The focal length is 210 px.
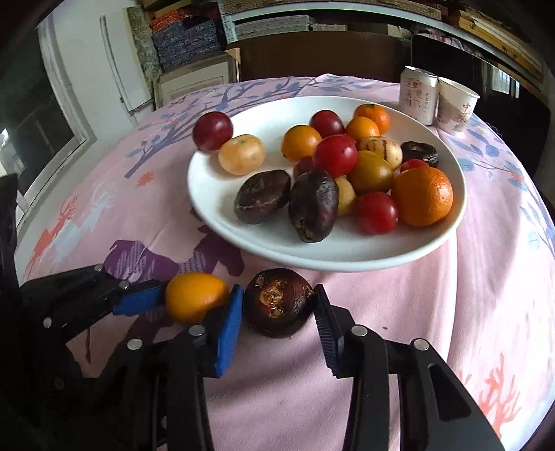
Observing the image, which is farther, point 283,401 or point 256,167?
point 256,167

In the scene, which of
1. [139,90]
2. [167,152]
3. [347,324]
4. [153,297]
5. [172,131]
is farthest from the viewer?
[139,90]

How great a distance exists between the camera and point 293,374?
0.10m

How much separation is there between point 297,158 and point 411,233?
0.11m

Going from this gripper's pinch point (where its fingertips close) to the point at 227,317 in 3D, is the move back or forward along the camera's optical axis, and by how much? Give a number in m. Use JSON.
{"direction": "back", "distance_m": 0.039}

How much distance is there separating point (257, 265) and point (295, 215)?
1.71 inches

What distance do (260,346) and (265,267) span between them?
5.4 centimetres

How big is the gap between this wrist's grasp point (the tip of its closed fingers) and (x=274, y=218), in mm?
59

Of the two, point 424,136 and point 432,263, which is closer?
point 432,263

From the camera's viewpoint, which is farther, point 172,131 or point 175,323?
point 172,131

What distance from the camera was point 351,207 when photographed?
5.48 inches

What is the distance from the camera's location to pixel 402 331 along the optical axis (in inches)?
4.14

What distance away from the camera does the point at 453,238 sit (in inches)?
5.23

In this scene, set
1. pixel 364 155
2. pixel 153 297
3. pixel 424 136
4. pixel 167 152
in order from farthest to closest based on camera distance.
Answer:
1. pixel 167 152
2. pixel 424 136
3. pixel 364 155
4. pixel 153 297

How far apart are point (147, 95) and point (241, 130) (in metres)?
1.44

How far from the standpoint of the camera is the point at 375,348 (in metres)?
0.07

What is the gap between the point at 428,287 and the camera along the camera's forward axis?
0.12m

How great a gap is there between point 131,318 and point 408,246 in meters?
0.21

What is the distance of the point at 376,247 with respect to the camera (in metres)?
0.13

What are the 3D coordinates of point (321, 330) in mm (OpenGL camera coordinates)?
(21, -47, -98)

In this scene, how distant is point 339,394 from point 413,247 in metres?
0.09

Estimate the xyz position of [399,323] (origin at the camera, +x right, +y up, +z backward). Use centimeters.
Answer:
(7.4, -5.3, -10.9)

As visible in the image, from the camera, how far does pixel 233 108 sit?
0.35m

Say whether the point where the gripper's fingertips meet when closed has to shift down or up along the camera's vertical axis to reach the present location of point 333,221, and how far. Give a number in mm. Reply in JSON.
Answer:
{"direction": "up", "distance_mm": 45}

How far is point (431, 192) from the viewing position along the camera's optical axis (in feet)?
0.35

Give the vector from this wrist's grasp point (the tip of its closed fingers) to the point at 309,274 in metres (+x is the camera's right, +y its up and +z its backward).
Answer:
(0.019, 0.012, -0.010)

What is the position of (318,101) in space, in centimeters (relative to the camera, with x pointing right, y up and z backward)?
(5.3, 18.3, -24.5)
